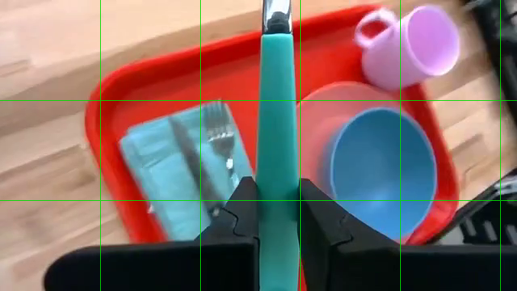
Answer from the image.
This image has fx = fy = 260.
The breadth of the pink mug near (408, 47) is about 8.0 cm.
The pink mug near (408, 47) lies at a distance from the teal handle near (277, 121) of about 28.0 cm.
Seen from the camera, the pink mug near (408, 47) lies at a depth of 29.9 cm.
